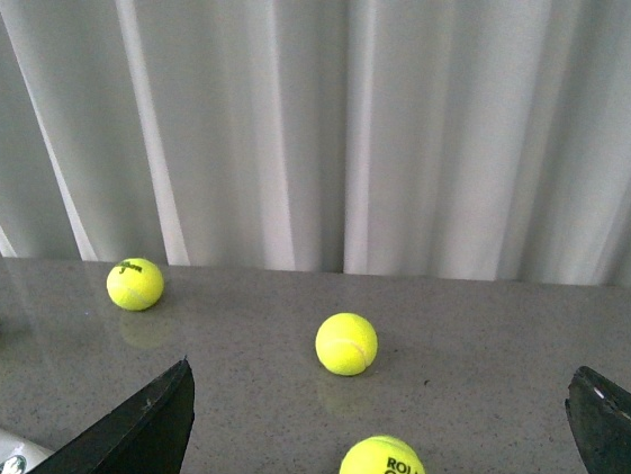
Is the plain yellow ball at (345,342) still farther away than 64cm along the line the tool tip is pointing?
No.
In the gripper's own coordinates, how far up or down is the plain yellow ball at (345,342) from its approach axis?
Down 22.3cm.
